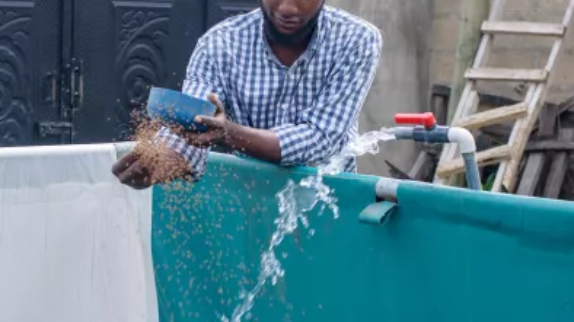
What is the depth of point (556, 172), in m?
10.648
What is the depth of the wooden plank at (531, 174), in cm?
1071.1
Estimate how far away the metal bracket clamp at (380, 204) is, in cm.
375.8
